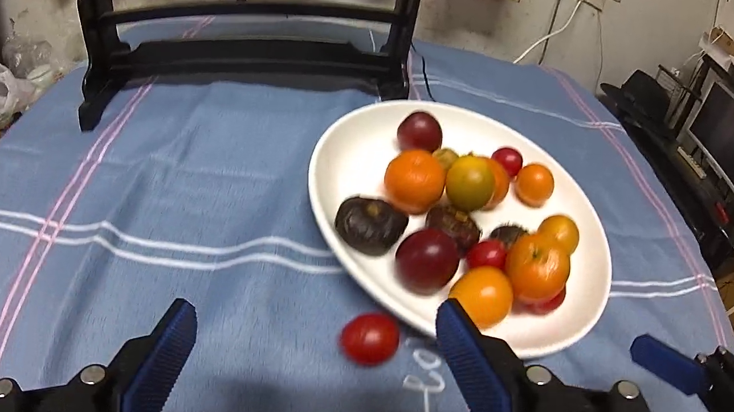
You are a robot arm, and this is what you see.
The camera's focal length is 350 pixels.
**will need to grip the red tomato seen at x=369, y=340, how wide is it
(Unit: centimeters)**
I'd say 3.2 centimetres.

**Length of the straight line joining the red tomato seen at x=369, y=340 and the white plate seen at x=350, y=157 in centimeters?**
~15.6 centimetres

